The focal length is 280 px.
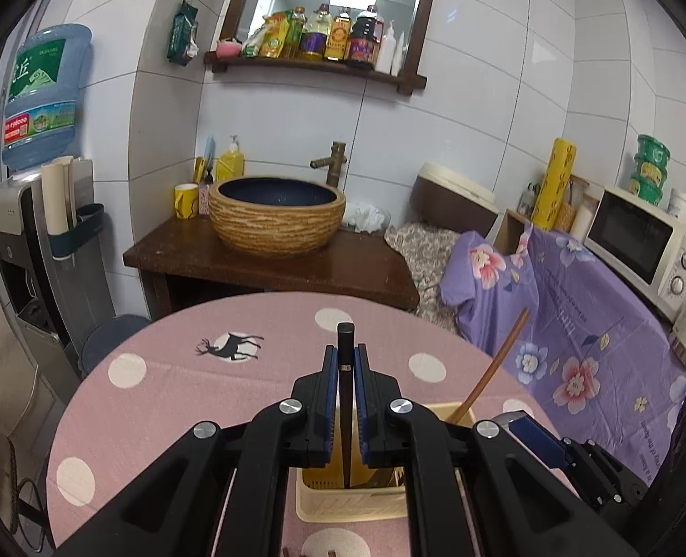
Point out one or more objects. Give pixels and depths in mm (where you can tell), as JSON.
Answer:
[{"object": "water dispenser", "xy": [41, 113]}, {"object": "dark chopstick", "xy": [344, 413], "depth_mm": 128}, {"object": "cream utensil basket", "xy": [346, 506], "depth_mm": 165}, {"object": "microwave", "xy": [641, 245]}, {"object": "woven basin", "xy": [277, 218], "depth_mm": 590}]

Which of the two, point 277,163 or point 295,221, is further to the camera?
point 277,163

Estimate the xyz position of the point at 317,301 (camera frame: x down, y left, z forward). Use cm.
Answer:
(4.7, 5.2, 56.5)

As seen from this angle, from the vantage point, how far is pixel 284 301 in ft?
1.790

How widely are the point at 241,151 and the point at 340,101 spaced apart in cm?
39.3

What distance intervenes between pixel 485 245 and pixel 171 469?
31.26 inches

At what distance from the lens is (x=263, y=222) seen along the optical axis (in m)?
0.588

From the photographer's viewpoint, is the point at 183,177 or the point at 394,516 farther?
the point at 183,177

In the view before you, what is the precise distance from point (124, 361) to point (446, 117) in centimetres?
114.2

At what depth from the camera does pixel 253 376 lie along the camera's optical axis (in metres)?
0.375

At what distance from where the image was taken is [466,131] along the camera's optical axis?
867 millimetres

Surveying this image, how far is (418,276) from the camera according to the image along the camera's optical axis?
0.750m

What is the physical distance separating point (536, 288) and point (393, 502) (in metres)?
0.862

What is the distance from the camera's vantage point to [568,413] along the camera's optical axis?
49.0cm

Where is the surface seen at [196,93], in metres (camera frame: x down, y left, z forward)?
(-0.658, 0.520, 0.725)

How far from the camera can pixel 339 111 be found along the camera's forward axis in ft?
2.753

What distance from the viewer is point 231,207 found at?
0.580 meters

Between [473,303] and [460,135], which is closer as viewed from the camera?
[473,303]
